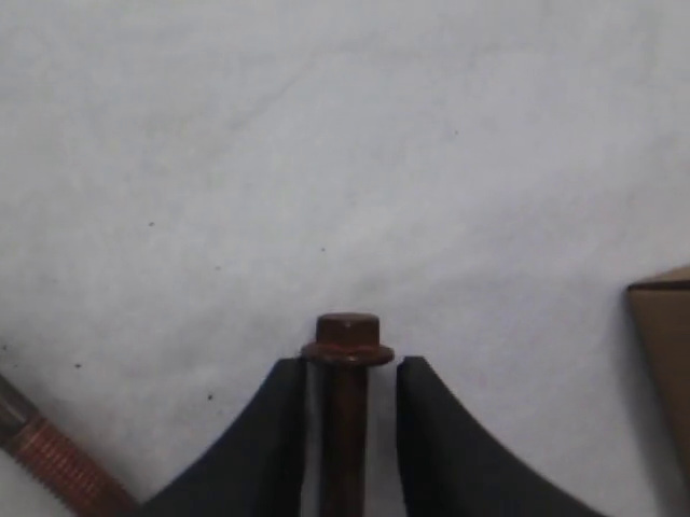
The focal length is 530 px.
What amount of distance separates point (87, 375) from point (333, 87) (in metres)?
0.08

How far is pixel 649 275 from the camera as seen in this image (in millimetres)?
135

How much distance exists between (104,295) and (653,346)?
121mm

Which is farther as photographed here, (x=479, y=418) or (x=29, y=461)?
(x=479, y=418)

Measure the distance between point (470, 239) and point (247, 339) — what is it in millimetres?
57

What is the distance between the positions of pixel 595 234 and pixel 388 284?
0.06 metres

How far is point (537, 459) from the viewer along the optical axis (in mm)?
127

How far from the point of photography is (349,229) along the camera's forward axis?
123 millimetres

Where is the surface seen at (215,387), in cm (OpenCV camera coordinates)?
(-3.0, 3.3, 11.6)

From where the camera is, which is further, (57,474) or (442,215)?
(442,215)

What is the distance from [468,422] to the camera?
81 millimetres

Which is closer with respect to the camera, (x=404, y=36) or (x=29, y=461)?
(x=29, y=461)

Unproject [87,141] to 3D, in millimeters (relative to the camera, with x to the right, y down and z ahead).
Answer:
(-57, -20, 115)

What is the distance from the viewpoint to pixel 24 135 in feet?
0.37

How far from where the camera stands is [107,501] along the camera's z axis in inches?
4.18

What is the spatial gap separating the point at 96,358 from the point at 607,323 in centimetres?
11.9

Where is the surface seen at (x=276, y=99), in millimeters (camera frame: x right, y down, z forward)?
(-18, -32, 122)

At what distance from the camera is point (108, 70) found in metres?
0.12

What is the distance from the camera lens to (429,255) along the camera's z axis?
0.13 metres

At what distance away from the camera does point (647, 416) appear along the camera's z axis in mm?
128

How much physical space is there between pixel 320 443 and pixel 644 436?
0.08 meters
